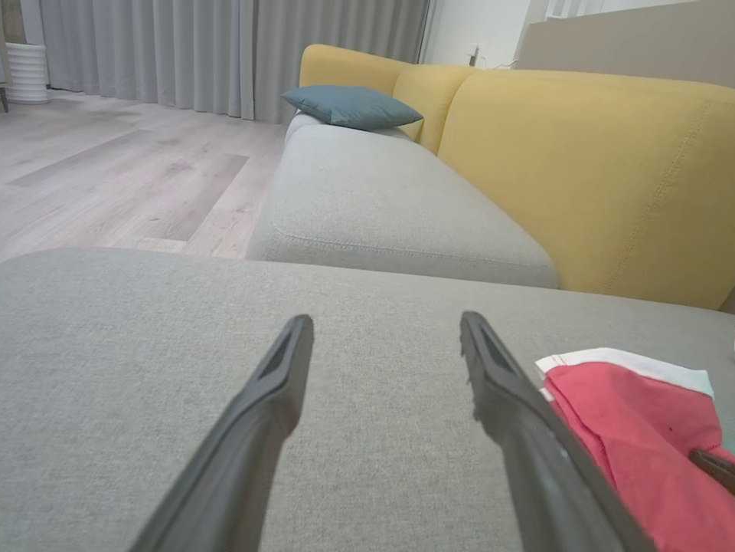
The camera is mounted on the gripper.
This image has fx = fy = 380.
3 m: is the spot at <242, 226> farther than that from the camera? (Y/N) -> N
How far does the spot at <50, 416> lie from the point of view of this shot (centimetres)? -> That's 21 cm.
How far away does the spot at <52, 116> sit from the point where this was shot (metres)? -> Its depth is about 2.37 m.
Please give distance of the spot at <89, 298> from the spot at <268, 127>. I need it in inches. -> It comes to 130 in.
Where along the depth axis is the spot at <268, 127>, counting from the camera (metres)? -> About 3.29 m.
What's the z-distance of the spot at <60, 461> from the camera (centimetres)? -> Looks like 19 cm.
